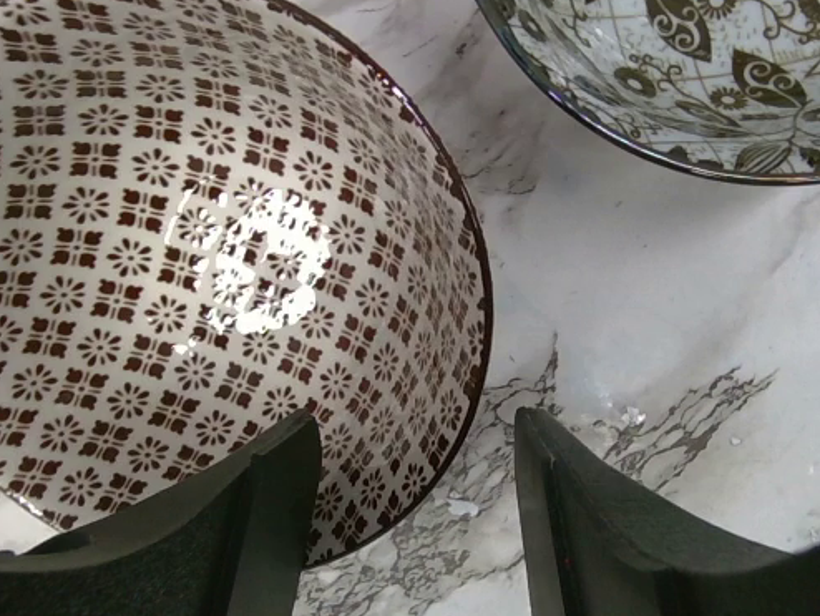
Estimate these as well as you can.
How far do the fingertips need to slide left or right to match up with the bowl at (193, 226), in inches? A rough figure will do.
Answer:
For the bowl at (193, 226): 2 in left.
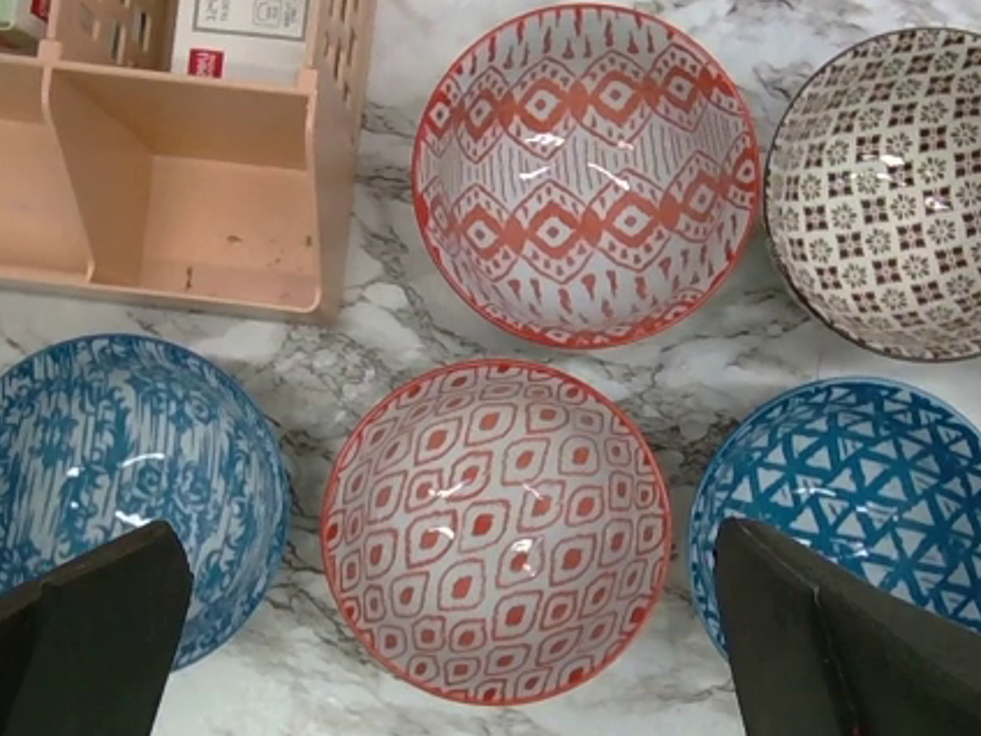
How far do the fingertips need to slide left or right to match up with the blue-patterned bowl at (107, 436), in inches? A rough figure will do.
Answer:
For the blue-patterned bowl at (107, 436): 6 in left.
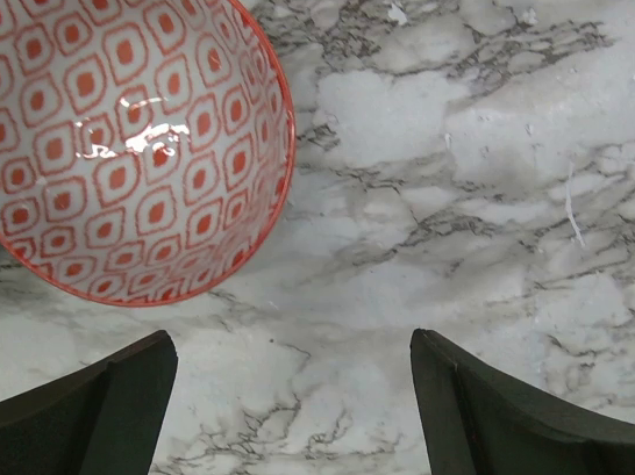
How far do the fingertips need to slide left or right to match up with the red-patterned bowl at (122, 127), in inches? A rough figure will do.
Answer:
For the red-patterned bowl at (122, 127): 3 in left.
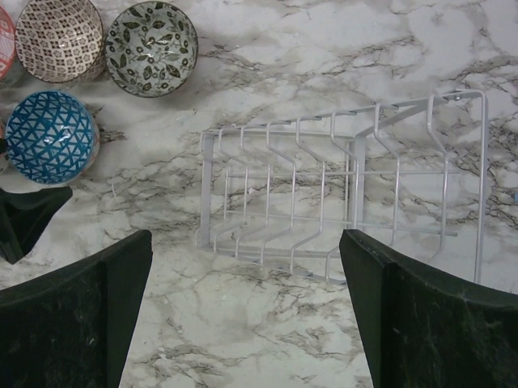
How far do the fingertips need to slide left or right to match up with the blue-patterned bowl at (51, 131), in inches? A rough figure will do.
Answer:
For the blue-patterned bowl at (51, 131): 11 in left.
